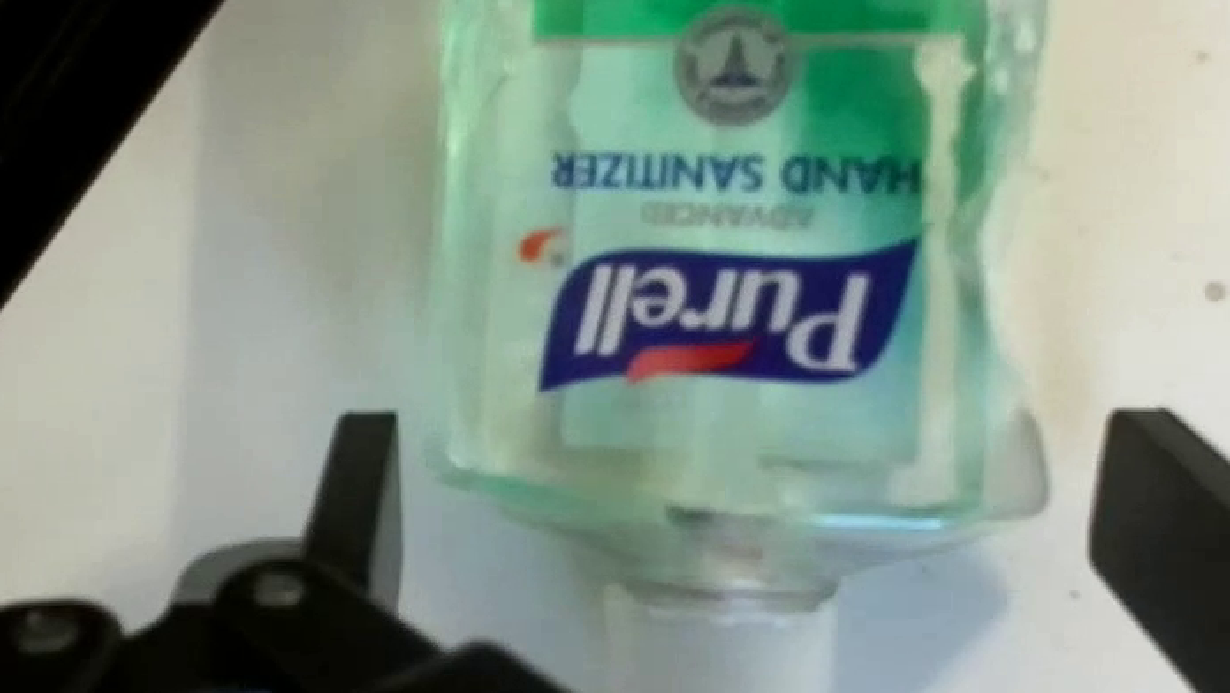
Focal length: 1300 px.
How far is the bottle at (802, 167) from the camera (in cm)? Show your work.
Physical size: about 6.6 cm
Endpoints: (444, 156), (1008, 174)
Size in pixels = sqrt((1008 - 444)^2 + (174 - 156)^2) = 564 px
Depth = focal length * physical size / size in pixels = 1300 * 6.6 / 564 = 15.2 cm
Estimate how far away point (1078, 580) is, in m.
0.174
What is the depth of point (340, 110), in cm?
19.1
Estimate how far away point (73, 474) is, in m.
0.193
